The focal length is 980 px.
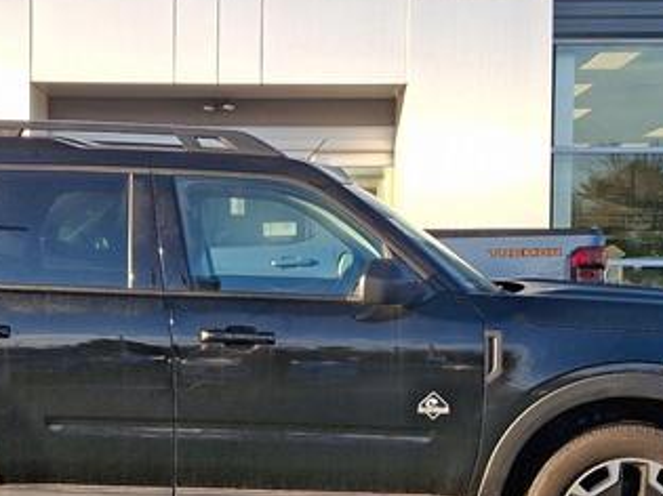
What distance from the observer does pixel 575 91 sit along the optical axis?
12881mm

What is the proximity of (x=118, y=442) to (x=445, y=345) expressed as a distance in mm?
1339

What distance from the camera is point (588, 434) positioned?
3.99 metres

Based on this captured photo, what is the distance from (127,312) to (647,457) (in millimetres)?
2121

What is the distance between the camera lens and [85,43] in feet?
35.4

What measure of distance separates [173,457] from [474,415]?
3.91 feet

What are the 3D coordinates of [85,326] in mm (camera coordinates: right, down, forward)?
(-970, 308, 3794)

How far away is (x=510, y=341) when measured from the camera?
3.93m

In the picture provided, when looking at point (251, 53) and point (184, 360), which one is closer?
point (184, 360)

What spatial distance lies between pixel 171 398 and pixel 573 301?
166 cm

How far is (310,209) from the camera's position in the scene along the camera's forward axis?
4.09 meters

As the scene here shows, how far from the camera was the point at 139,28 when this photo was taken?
10.8 m

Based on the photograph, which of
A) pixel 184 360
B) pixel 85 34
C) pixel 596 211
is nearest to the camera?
pixel 184 360

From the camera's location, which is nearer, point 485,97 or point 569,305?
point 569,305

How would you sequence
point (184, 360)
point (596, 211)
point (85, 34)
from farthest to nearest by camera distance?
point (596, 211)
point (85, 34)
point (184, 360)

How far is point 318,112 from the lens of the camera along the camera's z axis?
12300mm

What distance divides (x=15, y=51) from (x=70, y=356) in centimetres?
781

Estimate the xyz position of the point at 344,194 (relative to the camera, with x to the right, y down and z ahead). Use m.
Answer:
(0.05, -0.22, 4.11)

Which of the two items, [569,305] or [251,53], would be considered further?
[251,53]

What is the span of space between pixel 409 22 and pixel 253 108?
85.4 inches

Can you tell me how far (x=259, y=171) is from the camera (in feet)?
13.5

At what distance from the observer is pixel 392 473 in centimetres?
386

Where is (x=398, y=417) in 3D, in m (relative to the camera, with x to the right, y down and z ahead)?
(0.26, 0.66, 3.86)
